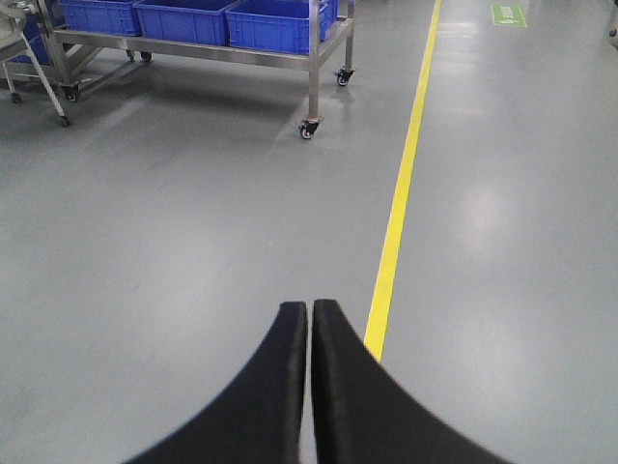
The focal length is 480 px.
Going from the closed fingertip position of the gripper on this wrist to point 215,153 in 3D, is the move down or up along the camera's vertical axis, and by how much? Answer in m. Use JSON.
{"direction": "up", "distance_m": 0.325}

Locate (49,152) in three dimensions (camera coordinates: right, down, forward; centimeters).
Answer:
(-119.5, -29.6, 222.8)

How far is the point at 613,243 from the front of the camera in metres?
1.725

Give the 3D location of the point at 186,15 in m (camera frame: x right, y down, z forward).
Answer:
(-0.569, -0.938, 2.254)

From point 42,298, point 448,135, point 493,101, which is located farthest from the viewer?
point 493,101

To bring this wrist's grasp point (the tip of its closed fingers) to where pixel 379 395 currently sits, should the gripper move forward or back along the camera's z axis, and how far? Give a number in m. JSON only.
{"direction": "back", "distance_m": 0.044}

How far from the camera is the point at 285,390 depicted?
0.254ft

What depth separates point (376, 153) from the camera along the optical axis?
2244 mm

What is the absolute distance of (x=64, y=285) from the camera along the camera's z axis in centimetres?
152.6

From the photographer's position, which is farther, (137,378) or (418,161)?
(418,161)

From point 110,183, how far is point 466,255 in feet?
4.759

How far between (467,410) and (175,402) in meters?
0.723

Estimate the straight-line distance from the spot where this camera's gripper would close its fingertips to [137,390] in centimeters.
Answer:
125.4

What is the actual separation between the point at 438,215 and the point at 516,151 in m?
0.706

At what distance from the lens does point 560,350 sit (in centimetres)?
133.9

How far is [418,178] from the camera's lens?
6.779 feet

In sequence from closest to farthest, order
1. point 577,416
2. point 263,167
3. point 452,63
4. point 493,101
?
point 577,416, point 263,167, point 493,101, point 452,63

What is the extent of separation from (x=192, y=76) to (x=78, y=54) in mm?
644

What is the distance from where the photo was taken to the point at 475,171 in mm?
2116

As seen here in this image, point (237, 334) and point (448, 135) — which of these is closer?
point (237, 334)

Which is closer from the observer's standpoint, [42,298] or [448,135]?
[42,298]

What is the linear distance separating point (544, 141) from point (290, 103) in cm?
132.8

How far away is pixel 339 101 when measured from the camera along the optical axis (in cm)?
274.2

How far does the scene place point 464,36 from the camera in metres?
3.773

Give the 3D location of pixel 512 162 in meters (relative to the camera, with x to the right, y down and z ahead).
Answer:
(0.924, -0.242, 2.182)

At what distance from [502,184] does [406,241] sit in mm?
612

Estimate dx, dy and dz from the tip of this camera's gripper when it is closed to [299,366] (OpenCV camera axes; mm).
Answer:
(-2, -2, -32)
